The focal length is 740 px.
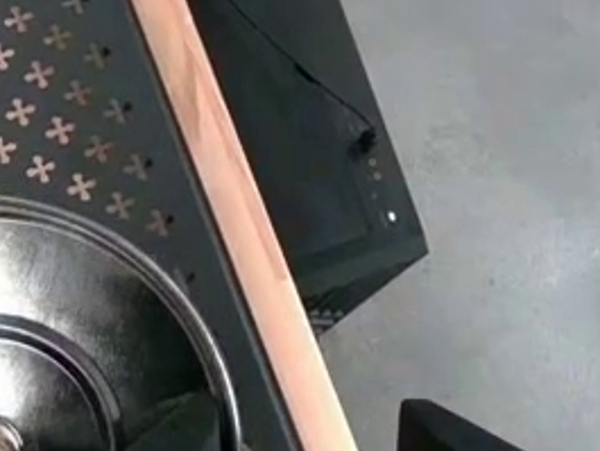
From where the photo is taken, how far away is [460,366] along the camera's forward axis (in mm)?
1083

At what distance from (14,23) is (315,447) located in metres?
0.202

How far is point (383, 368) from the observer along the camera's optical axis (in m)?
1.056

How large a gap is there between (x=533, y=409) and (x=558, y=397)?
0.044 meters

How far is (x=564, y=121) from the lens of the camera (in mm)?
1193

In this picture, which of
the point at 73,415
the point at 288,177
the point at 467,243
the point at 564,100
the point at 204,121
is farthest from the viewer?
the point at 564,100

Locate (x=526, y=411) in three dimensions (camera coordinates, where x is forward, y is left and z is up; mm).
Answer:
(1094, -337, -279)

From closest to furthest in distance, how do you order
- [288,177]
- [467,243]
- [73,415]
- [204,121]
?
1. [73,415]
2. [204,121]
3. [288,177]
4. [467,243]

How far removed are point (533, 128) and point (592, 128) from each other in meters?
0.099

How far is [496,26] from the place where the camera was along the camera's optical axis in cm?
120.0

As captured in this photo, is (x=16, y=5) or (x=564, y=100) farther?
(x=564, y=100)

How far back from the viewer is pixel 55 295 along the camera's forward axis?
17.9cm

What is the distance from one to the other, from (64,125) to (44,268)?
0.038 meters

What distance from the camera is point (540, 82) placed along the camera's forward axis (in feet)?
3.926

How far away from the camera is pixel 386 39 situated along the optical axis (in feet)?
3.806

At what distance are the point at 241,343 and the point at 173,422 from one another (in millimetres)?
95

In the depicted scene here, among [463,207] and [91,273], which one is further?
[463,207]

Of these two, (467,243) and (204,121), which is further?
(467,243)

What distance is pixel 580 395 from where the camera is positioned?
1.118 meters

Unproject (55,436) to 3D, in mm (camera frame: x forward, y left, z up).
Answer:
(172, 60, -52)

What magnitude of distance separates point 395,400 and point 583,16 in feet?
2.239

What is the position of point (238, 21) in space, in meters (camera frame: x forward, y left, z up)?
(0.620, 0.052, 0.166)

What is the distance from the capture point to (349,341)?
1.053 meters
